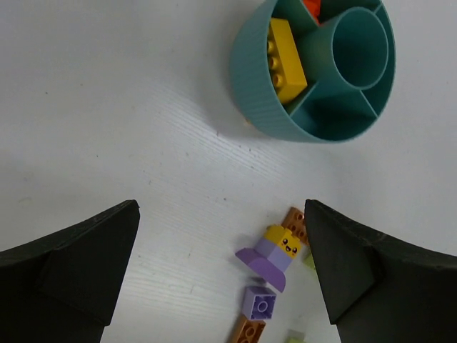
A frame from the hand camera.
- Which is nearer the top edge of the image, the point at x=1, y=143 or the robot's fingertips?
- The point at x=1, y=143 is closer to the top edge than the robot's fingertips.
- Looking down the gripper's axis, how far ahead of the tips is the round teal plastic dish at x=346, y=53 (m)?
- That'd be 0.17 meters.
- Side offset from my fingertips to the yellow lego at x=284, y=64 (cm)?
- 5 centimeters to the right to line up with the yellow lego at x=284, y=64.
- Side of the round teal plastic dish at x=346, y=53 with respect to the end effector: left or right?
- I'd say right.
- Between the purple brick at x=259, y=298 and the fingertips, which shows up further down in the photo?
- The purple brick at x=259, y=298 is further down in the photo.
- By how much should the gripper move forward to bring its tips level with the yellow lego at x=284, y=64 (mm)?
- Roughly 123 millimeters.
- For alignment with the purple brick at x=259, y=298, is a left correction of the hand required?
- no
